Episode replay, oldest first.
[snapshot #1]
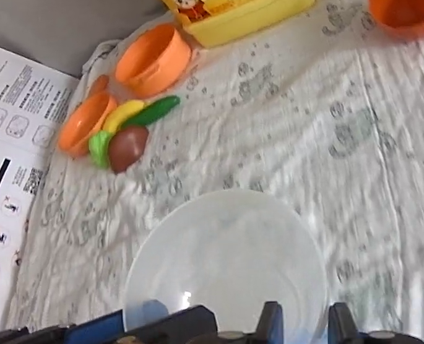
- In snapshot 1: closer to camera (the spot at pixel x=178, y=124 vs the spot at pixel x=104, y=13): spot at pixel x=178, y=124
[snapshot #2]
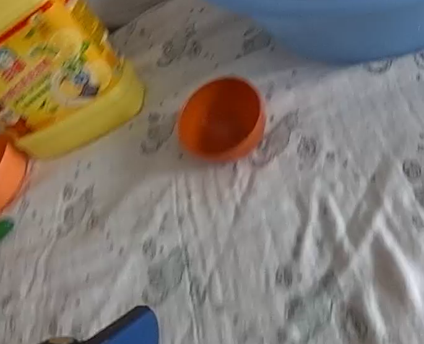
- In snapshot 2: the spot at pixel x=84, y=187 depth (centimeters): 41.3
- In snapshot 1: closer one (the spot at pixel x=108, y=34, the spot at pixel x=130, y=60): spot at pixel x=130, y=60
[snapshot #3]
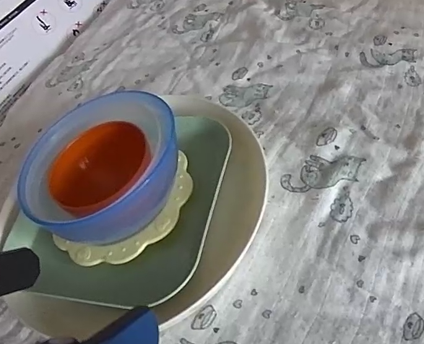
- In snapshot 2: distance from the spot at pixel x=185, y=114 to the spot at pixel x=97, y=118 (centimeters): 12.3
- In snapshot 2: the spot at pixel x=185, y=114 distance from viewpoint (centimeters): 34.7
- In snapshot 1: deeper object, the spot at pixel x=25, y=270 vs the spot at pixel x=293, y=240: spot at pixel x=25, y=270
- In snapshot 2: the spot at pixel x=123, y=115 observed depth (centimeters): 43.9
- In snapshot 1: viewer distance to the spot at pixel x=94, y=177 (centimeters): 51.2
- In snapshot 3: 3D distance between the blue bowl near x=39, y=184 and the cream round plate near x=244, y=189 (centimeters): 12.4
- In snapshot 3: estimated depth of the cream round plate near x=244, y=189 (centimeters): 25.9
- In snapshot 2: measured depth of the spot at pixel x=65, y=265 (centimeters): 36.7
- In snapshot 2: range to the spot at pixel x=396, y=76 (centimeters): 31.6
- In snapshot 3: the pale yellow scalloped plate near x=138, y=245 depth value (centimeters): 25.7
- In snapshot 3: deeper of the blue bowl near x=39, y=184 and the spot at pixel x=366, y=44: spot at pixel x=366, y=44
